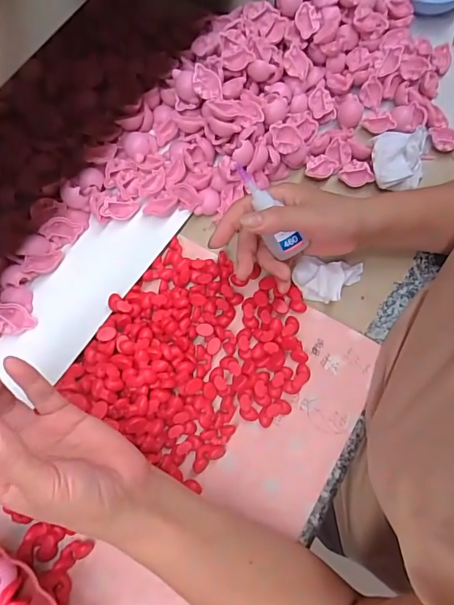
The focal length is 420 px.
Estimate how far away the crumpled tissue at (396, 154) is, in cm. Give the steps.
Endpoints: (399, 132), (399, 190)
Actual span ≈ 6.2 cm
Span in the image = 190 - 132 = 58 px
Depth = focal length × actual span / span in the image = 420 × 6.2 / 58 = 44.9 cm
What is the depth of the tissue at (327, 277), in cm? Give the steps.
Endpoints: (292, 271), (360, 279)
Actual span ≈ 6.8 cm
Span in the image = √((360 - 292)² + (279 - 271)²) = 68 px
Depth = focal length × actual span / span in the image = 420 × 6.8 / 68 = 42.0 cm
